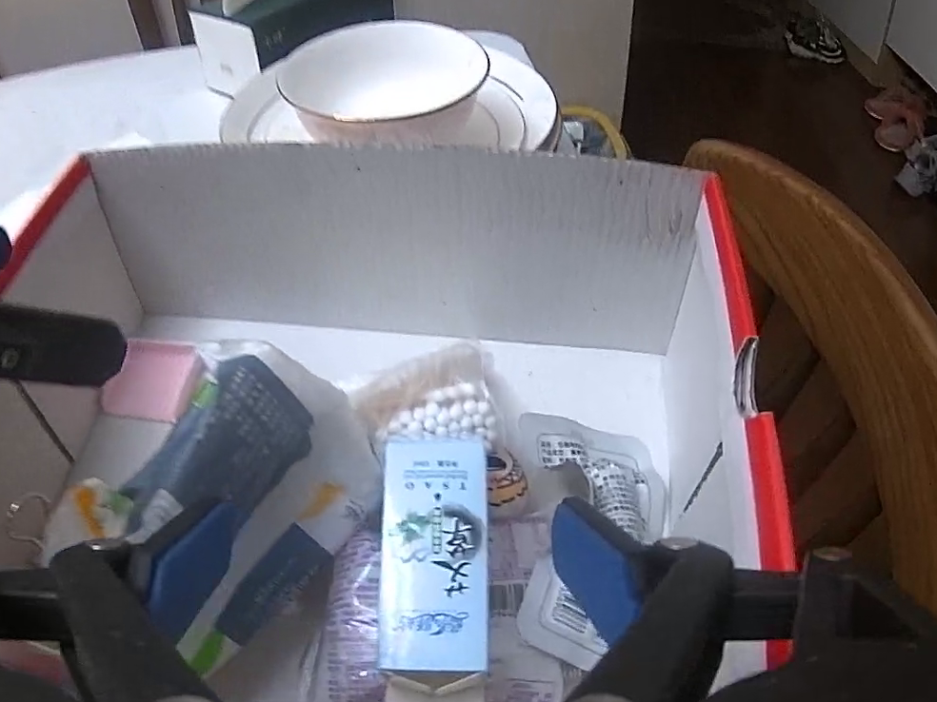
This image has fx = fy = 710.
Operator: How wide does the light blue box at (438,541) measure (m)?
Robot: 0.030
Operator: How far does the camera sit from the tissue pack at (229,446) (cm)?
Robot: 19.4
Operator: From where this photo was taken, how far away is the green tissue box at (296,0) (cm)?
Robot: 48.1
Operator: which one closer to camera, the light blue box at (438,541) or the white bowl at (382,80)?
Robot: light blue box
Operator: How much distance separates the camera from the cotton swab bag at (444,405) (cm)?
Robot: 25.8
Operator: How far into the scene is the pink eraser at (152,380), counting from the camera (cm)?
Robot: 34.5
